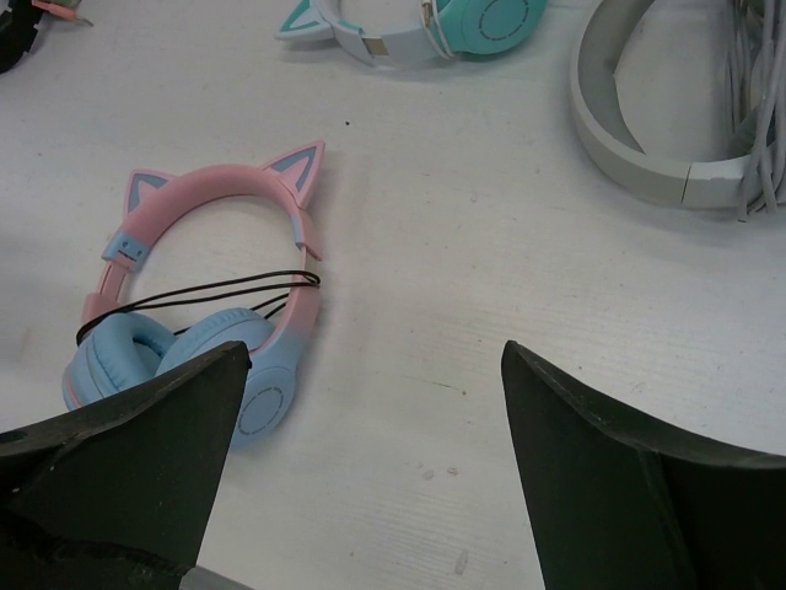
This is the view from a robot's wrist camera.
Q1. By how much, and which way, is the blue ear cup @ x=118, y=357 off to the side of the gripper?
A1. left: 0.155m

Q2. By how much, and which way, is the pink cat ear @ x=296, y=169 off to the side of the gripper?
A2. left: 0.062m

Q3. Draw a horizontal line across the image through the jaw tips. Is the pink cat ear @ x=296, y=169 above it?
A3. yes

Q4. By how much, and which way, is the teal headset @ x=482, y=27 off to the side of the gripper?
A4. right: 0.064m

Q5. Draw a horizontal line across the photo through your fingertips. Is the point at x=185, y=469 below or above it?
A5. below

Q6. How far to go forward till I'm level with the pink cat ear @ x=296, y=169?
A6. approx. 0.200m

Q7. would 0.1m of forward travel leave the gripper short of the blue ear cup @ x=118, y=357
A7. no

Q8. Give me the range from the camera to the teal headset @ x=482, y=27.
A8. approx. 0.318m

